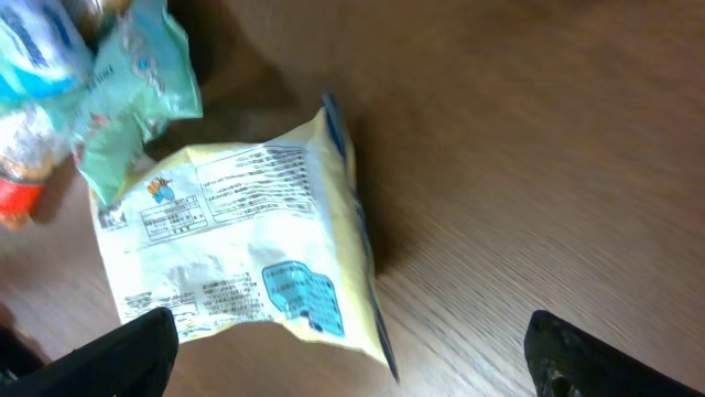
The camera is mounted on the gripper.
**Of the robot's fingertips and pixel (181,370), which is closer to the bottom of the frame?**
pixel (181,370)

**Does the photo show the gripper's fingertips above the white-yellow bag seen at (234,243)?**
no

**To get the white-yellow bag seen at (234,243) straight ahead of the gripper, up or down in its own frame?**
down

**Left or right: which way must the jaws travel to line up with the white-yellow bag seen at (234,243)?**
left

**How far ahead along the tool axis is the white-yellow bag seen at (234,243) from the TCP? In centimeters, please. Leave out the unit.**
9.2

